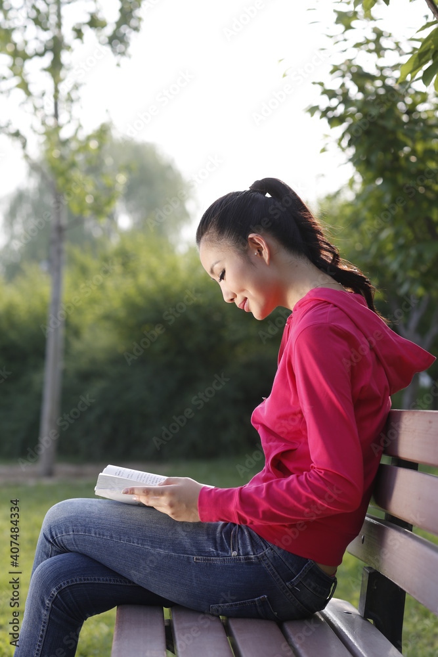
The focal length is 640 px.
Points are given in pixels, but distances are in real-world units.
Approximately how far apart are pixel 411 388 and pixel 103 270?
586cm

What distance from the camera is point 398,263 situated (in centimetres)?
402

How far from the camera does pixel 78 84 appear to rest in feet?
21.5

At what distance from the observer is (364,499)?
5.30ft

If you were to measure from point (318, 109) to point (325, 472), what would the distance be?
2453 mm

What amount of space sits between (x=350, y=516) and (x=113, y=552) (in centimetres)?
57

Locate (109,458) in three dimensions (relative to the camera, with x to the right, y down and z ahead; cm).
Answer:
(-150, 178, 871)

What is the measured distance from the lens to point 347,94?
3.30 metres

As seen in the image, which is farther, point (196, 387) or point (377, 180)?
point (196, 387)

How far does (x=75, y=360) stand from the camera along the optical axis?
9.64 m

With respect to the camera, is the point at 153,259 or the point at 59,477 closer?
the point at 59,477

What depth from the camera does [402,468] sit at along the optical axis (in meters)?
1.48

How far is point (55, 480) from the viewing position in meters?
7.21

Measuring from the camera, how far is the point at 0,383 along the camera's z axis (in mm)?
9977

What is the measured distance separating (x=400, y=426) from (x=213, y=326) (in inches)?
301

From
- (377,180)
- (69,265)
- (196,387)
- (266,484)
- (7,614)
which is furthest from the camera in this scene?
(69,265)

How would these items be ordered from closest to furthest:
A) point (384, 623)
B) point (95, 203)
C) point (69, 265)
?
point (384, 623) → point (95, 203) → point (69, 265)

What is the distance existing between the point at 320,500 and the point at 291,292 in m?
0.57

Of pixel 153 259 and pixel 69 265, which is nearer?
pixel 153 259

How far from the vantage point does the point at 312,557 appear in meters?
1.45

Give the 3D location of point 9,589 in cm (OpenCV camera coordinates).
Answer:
(-111, 138, 338)

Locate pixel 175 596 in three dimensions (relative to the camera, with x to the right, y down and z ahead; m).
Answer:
(-0.10, 0.64, 1.52)

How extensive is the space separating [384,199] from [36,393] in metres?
6.92
